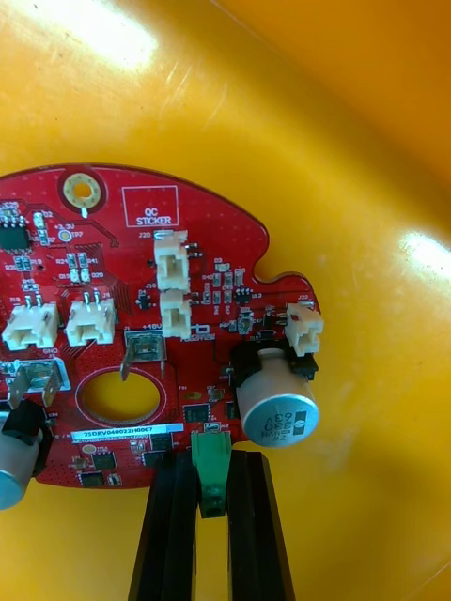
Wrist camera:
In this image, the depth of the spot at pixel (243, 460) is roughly 9.6cm.
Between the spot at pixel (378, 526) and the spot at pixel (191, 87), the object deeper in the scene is the spot at pixel (378, 526).
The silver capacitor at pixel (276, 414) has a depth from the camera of 8.1cm.
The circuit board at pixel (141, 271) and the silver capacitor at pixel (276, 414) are 4.3cm apart.
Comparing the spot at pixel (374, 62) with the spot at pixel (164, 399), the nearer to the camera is the spot at pixel (374, 62).
